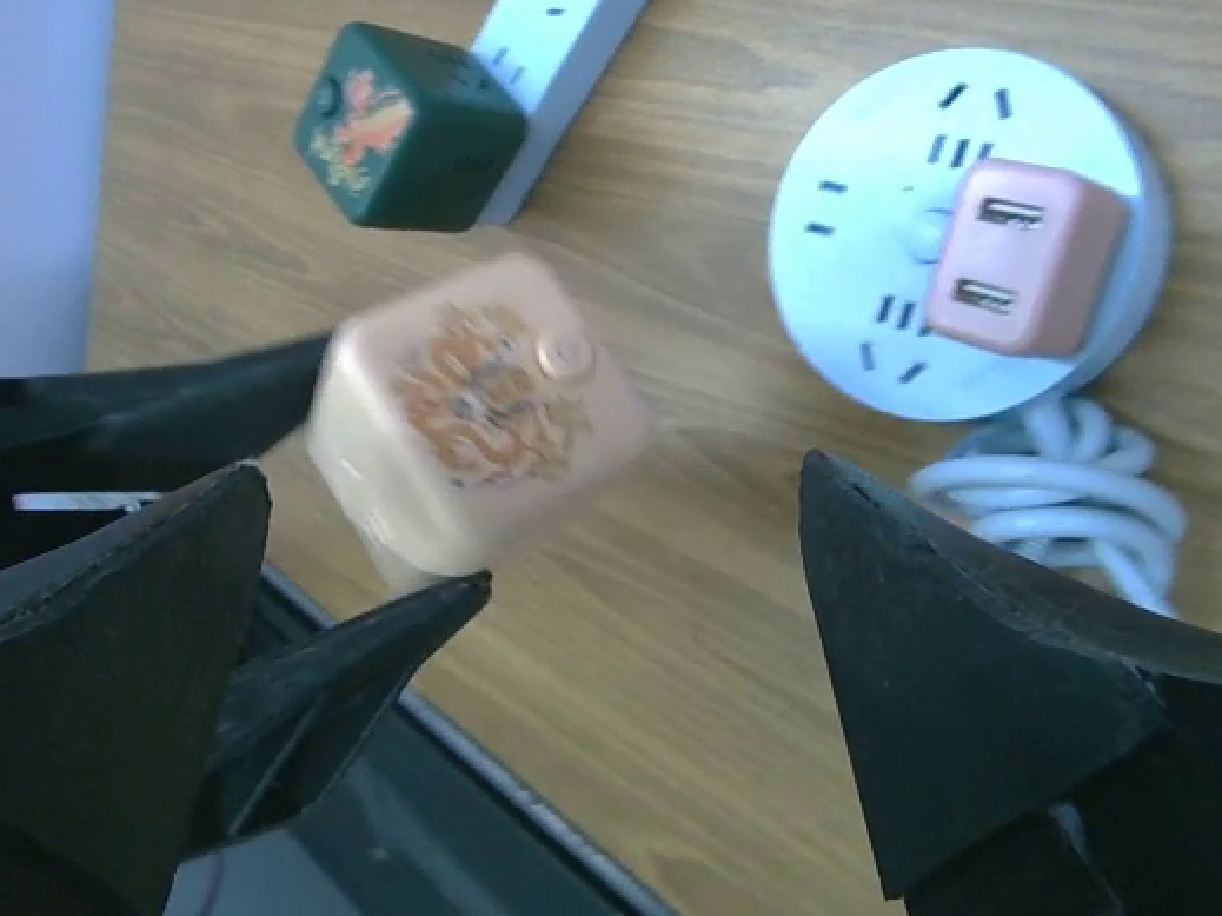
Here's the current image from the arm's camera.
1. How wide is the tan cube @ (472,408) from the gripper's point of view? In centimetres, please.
approximately 6.6 cm
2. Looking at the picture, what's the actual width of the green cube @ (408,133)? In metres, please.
approximately 0.074 m
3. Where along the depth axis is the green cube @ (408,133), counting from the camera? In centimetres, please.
approximately 31.1 cm
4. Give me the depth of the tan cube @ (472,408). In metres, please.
approximately 0.191 m
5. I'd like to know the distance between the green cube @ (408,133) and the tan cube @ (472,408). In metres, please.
approximately 0.152 m
